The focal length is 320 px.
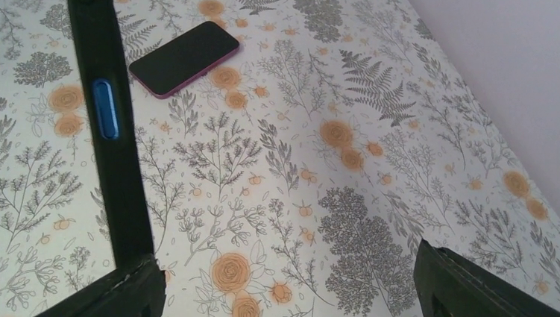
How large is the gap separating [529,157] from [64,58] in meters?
0.663

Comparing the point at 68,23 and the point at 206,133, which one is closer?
the point at 206,133

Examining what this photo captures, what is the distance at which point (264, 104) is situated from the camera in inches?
17.24

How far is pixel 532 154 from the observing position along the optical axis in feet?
1.473

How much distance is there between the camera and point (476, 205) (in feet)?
1.349

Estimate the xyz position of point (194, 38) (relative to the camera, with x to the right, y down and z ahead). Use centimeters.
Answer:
(-12.3, -17.4, 46.5)

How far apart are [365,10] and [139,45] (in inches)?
15.20

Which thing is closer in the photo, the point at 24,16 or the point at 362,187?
the point at 362,187

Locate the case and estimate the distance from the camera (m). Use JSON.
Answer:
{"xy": [184, 57], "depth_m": 0.445}

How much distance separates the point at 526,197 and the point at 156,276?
1.655 feet

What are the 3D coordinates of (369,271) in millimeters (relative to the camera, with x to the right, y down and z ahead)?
(99, 125, 352)

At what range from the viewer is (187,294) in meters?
0.316

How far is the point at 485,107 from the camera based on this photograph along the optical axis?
50.6 cm

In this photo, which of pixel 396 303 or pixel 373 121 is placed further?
pixel 373 121

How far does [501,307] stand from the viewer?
0.202 ft

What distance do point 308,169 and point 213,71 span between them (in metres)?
0.193

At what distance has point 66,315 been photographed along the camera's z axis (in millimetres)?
62

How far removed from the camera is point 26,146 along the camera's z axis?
1.189 feet
